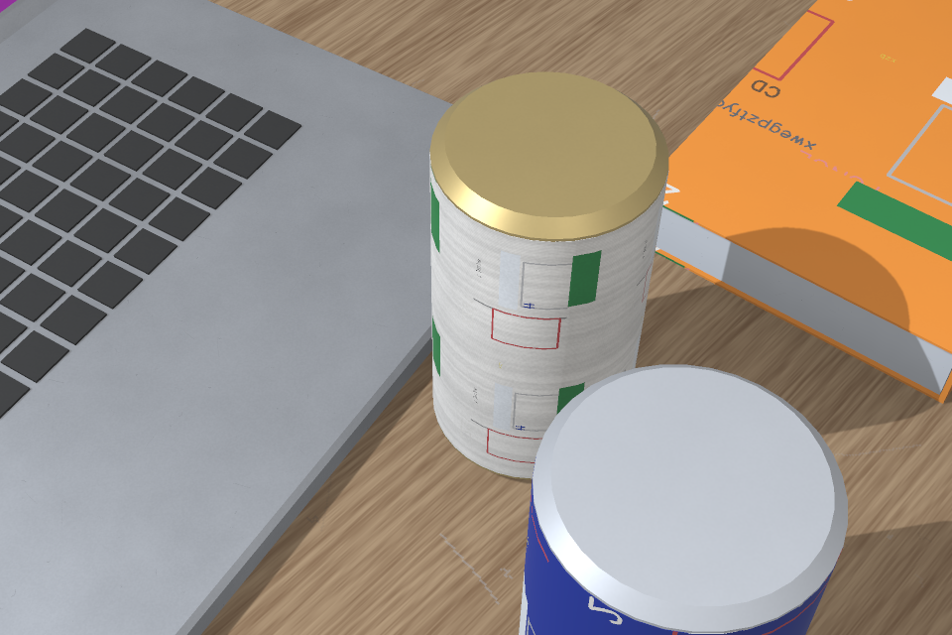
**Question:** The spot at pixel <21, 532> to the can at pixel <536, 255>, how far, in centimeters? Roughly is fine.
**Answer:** 18 centimeters

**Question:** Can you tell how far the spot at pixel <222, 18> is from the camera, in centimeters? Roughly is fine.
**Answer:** 58 centimeters

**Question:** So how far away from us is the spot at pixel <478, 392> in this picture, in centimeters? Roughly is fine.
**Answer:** 42 centimeters

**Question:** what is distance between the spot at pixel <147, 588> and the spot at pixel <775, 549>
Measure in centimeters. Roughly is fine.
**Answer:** 20 centimeters

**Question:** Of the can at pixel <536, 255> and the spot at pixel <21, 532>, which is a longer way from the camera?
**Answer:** the spot at pixel <21, 532>

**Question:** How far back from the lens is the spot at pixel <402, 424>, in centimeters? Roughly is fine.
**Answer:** 46 centimeters

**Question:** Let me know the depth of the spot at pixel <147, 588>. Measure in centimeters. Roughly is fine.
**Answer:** 41 centimeters

